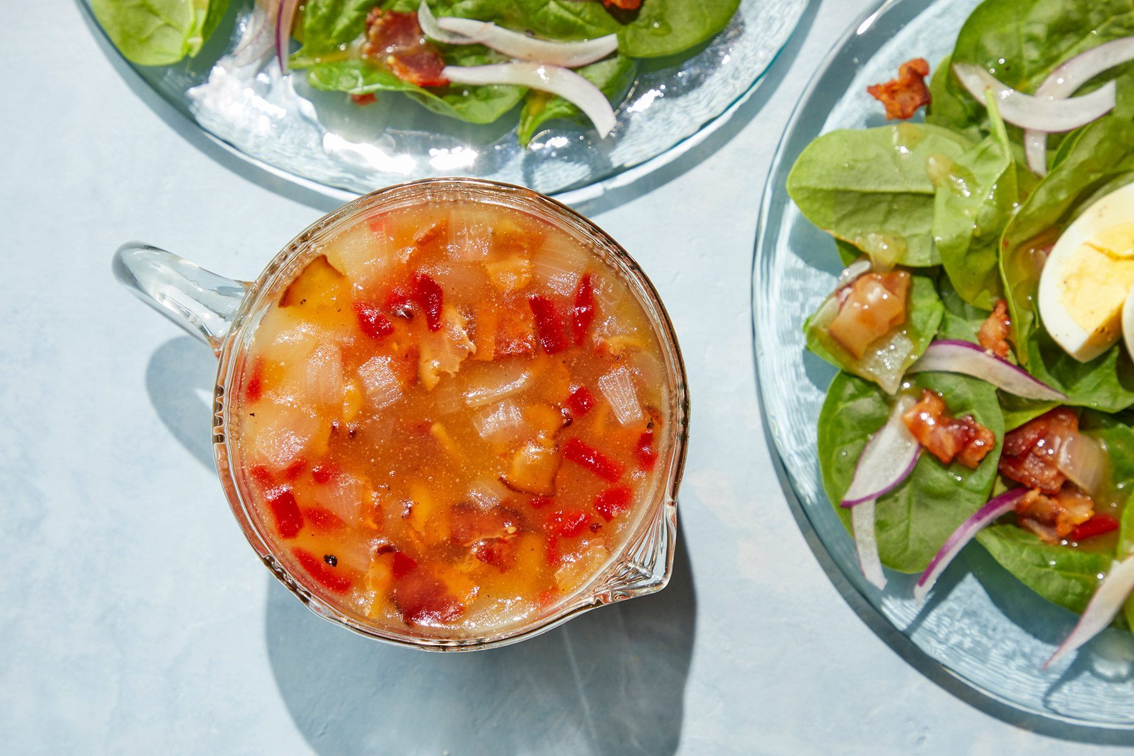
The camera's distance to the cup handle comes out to 30.8 cm.
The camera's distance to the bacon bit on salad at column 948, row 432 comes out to 31.5 cm.
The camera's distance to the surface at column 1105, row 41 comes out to 31.4 cm.
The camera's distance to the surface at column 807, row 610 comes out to 34.4 cm.
